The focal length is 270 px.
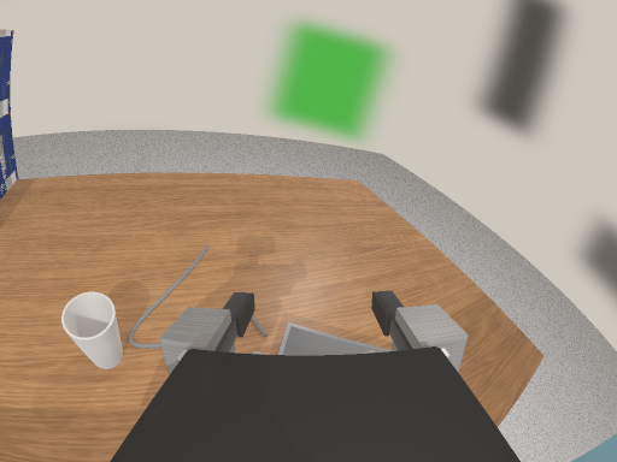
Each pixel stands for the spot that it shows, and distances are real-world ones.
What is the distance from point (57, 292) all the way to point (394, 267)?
26.31 inches

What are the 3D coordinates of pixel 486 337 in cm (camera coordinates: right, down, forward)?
(38.0, 22.8, 47.1)

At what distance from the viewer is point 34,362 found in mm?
195

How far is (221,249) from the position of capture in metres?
0.503

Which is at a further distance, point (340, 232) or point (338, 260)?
point (340, 232)

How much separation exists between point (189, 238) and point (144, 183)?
10.76 inches

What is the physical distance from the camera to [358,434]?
0.140 ft

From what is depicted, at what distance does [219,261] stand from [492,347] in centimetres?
57.6

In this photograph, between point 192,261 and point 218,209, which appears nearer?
point 192,261

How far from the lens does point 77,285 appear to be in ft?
1.052

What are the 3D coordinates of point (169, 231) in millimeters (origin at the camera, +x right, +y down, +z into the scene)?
(-278, 1, 501)

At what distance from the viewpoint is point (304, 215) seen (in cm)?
69.8

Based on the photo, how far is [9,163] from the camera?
40.2 centimetres

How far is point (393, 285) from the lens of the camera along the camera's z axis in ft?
1.801

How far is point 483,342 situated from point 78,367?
0.693 m

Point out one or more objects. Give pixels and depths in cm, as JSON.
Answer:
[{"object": "cup", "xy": [92, 321], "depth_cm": 25.2}]

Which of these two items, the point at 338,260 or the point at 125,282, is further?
the point at 338,260

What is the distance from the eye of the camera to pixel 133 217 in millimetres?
502
